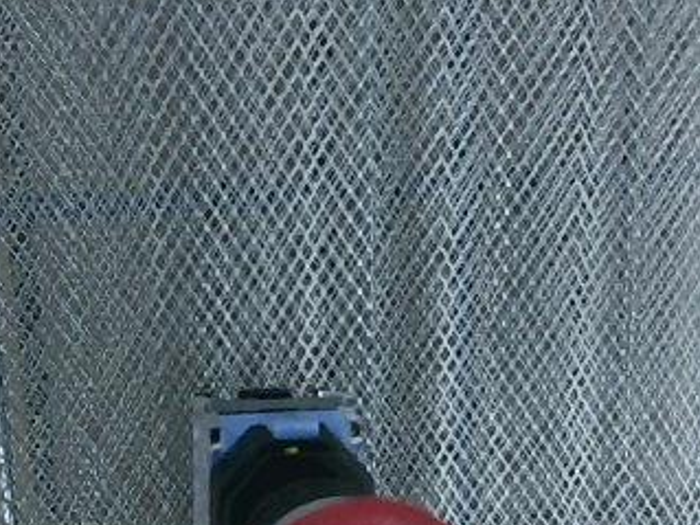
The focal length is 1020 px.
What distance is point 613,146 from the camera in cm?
29.6

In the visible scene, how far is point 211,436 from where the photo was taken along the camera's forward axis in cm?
24.6

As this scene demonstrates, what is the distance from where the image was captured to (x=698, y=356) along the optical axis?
0.307 metres

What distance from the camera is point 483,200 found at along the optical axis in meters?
0.290

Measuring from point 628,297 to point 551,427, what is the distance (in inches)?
1.71

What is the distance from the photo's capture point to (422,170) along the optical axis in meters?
0.287

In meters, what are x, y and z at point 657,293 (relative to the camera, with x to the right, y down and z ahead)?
(0.089, 0.009, 0.303)

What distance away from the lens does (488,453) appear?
11.66 inches

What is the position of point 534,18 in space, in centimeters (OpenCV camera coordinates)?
(5.0, -6.6, 28.6)

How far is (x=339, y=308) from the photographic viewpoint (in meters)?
0.289

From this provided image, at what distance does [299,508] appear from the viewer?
180 millimetres

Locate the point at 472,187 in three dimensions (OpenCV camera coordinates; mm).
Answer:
(34, -21, 289)

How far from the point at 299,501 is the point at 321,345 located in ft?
0.342

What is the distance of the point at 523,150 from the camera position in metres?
0.291
